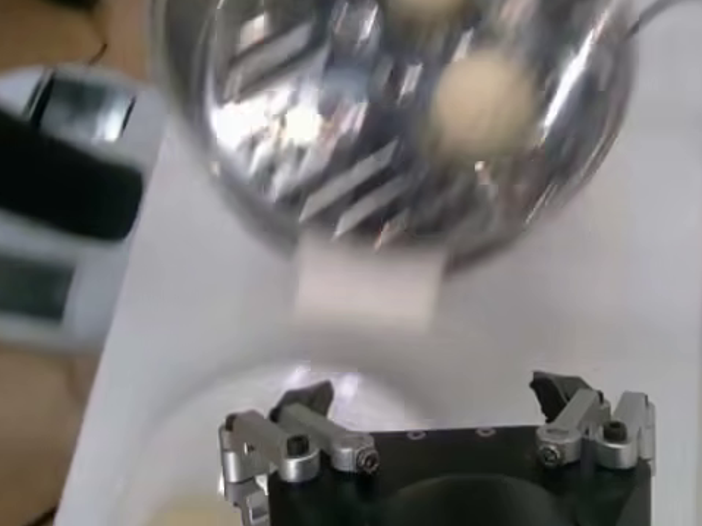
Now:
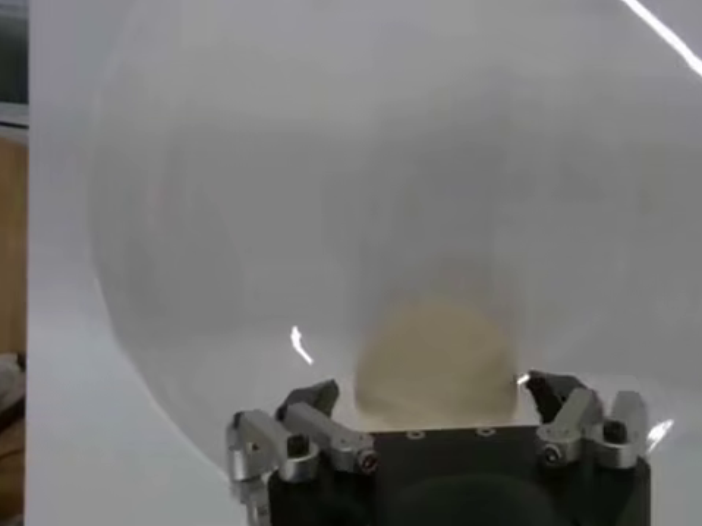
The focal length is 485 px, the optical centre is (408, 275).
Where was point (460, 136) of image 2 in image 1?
hidden
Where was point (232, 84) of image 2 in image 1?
[185, 463]
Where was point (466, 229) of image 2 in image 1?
out of view
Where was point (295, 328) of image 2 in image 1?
out of view
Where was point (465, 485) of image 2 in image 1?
on the gripper
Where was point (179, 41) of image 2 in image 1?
[160, 442]
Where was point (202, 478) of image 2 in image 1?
out of view
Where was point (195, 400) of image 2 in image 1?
out of view
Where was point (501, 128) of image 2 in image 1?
hidden
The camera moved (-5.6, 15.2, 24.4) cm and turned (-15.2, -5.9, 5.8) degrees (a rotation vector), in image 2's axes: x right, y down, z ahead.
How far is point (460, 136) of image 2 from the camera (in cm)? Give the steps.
In image 1: hidden, so can't triangulate
Depth ≈ 23.8 cm
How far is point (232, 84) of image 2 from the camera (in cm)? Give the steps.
In image 1: (185, 463)
Lens distortion: small
Corrected for the turn = (185, 463) rotated by (15.2, 5.9, -5.8) degrees = (267, 338)
Shift in y = 338 − 84 = 254 px
Pixels from centre = 338 − 275 = 63 px
Depth = (focal length × move down − pixels from centre × move ahead) / shift = (485 × 15.2 − 63 × 24.4) / 254 = (7372 − 1537.2) / 254 = 5834.8 / 254 = 23.0 cm
